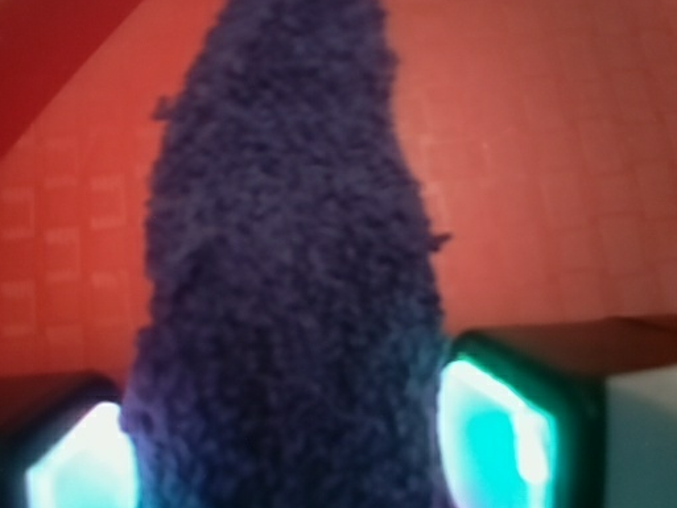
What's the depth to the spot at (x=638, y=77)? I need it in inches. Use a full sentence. Seen from the camera, the spot at (x=638, y=77) lies at a depth of 4.3 inches.
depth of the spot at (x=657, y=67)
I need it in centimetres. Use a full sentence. The camera sees the spot at (x=657, y=67) at a depth of 10.9 centimetres.
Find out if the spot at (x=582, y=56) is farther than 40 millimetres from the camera yep
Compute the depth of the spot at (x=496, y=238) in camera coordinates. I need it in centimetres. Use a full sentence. The spot at (x=496, y=238) sits 10.1 centimetres from the camera.
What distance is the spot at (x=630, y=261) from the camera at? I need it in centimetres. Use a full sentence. Relative to the camera, the spot at (x=630, y=261) sits at a depth of 10.4 centimetres.
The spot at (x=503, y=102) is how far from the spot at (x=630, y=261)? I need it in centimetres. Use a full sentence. The direct distance between the spot at (x=630, y=261) and the spot at (x=503, y=102) works out to 4.7 centimetres.
